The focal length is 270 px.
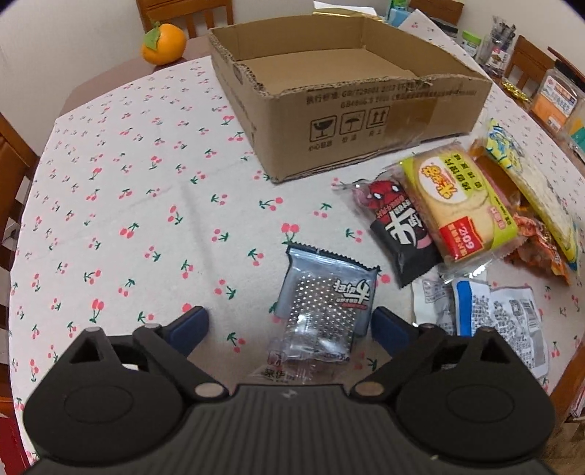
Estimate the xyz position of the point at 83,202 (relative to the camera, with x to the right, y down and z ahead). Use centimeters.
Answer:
(-19.3, -4.1, 19.9)

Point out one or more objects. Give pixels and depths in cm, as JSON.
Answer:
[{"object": "orange", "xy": [163, 42], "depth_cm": 31.3}, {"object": "empty cardboard box", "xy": [344, 73], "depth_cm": 28.5}, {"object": "small grey packet", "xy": [322, 303], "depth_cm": 14.5}, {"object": "white wrapper", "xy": [501, 314], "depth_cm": 13.0}]

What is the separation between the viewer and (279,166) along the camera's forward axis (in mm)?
186

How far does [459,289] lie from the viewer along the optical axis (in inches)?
5.26

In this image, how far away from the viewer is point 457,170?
154mm

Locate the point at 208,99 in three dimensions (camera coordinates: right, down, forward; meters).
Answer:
(-0.095, -0.170, 0.274)

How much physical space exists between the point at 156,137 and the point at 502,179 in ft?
1.085

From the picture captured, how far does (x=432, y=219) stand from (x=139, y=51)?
1251 mm

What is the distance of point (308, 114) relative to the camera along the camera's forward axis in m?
0.155

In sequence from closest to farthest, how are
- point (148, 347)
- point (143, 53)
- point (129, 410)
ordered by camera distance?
point (129, 410), point (148, 347), point (143, 53)

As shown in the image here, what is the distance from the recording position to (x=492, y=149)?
0.544 ft

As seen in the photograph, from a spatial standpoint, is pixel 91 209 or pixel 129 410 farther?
pixel 91 209

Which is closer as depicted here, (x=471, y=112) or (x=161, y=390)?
(x=161, y=390)

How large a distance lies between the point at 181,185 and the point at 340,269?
0.141 m

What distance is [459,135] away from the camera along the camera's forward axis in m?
0.247

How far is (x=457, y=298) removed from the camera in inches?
5.16

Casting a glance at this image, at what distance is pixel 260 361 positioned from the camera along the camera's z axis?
140mm

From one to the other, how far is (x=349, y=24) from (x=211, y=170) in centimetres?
33.6
